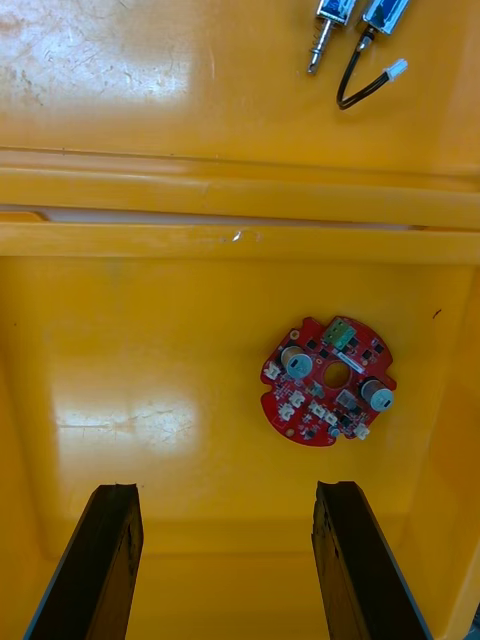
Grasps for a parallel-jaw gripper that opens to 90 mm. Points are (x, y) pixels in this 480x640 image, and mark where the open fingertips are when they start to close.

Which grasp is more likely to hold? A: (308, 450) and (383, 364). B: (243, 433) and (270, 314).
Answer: A

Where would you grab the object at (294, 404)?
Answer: [[244, 380], [344, 440]]

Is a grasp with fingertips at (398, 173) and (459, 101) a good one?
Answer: No

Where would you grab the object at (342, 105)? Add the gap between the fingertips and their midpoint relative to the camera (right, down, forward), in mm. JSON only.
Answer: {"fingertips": [[343, 66], [373, 115]], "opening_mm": 28, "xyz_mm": [63, -108, 191]}

